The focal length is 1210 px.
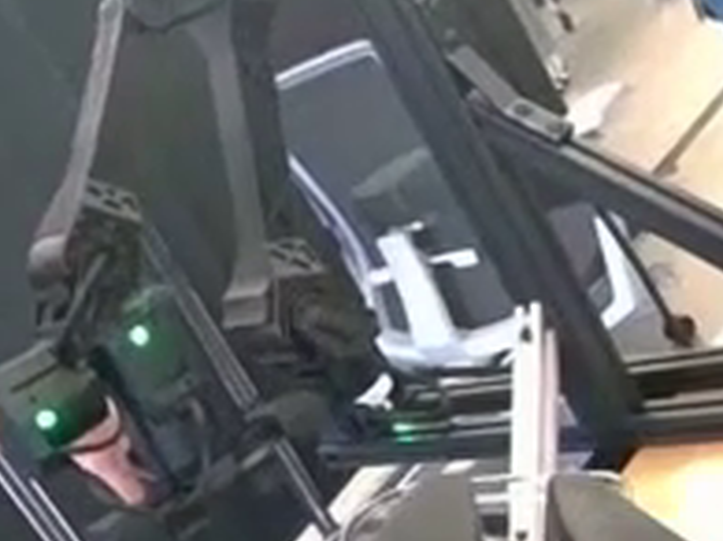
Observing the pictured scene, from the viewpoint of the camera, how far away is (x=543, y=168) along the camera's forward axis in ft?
2.206

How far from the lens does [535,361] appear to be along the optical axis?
28.57 inches

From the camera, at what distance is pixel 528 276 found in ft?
2.355

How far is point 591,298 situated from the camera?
737mm

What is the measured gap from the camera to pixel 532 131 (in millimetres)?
665

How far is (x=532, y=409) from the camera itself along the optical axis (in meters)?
0.719

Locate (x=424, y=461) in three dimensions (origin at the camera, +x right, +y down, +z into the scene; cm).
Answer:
(4.7, 14.1, 87.9)

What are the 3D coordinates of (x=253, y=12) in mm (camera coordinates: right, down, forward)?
(-74, -178, 848)

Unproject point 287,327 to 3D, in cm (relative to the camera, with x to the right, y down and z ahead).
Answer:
(-5.4, 4.3, 88.2)

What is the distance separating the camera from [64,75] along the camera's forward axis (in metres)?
2.551

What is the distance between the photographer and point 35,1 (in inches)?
99.22

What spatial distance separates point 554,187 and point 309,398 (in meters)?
0.308

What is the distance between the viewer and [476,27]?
0.686m
